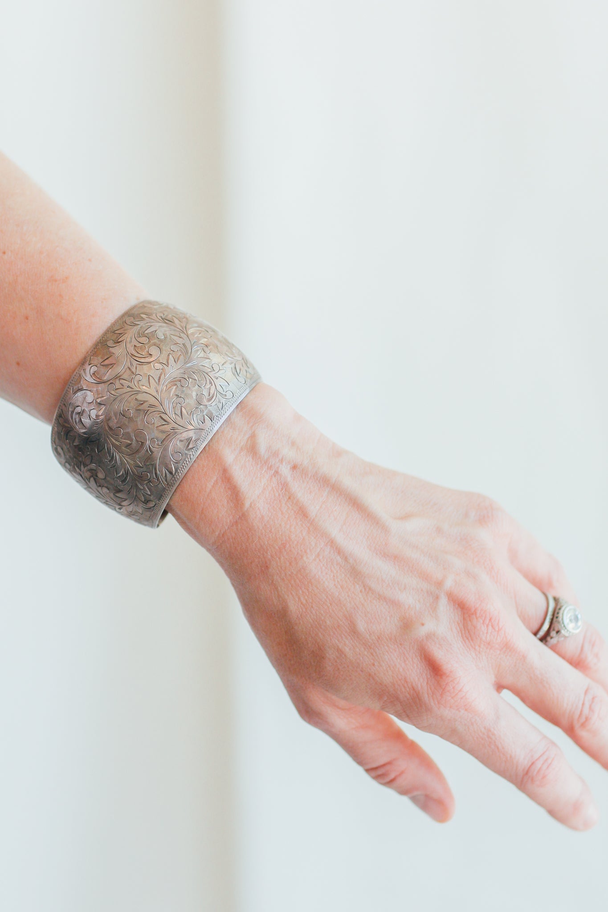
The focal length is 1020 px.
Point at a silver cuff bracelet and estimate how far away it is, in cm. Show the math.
Position in the image: (148, 407)
Opposite edges: (91, 492), (202, 321)
Apparent size = √((202 − 91)² + (492 − 321)²) = 204 px
Real size ≈ 6.3 cm
Depth = focal length × real size / apparent size = 1020 × 6.3 / 204 = 31.5 cm
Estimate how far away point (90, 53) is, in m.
0.445
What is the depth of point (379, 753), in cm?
34.7
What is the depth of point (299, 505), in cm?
32.2
